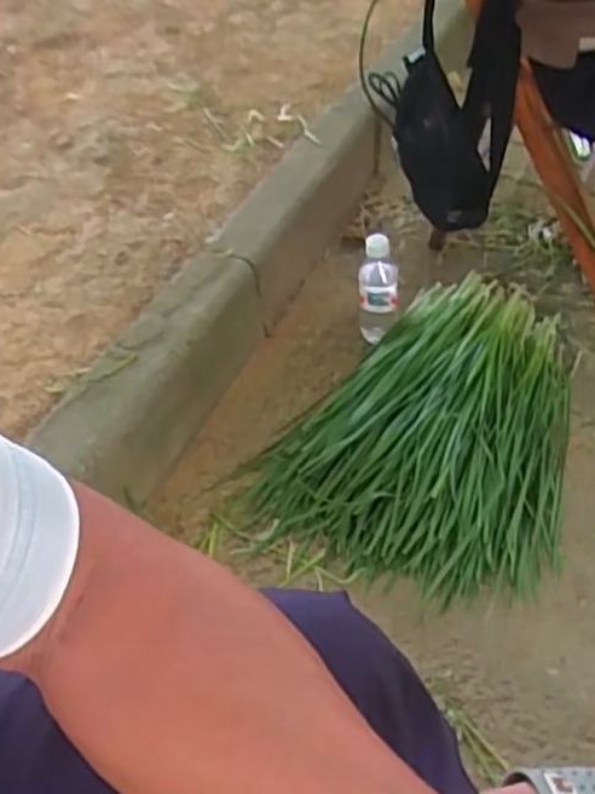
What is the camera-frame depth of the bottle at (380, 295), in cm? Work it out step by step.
Edges: (376, 232), (376, 343)
Real span parallel to the image plane ~ 16.2 cm
Span in the image = 343 - 232 = 111 px
Focal length ~ 810 px
Depth = focal length * real span / span in the image = 810 * 16.2 / 111 = 118.2 cm
